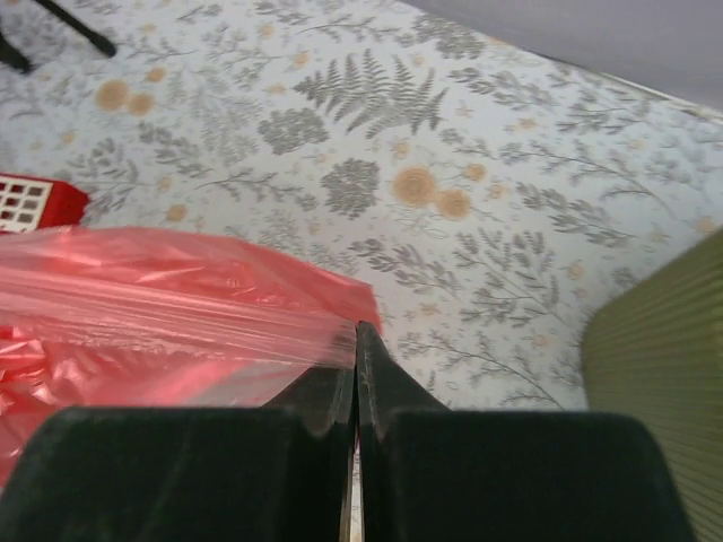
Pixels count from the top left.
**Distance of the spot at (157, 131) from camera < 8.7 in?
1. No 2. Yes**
1.

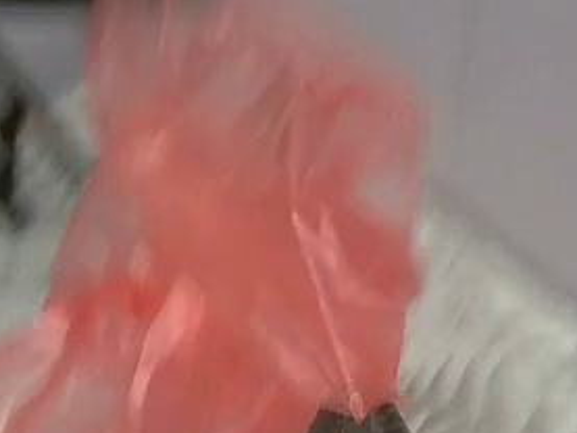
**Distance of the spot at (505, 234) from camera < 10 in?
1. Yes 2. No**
2.

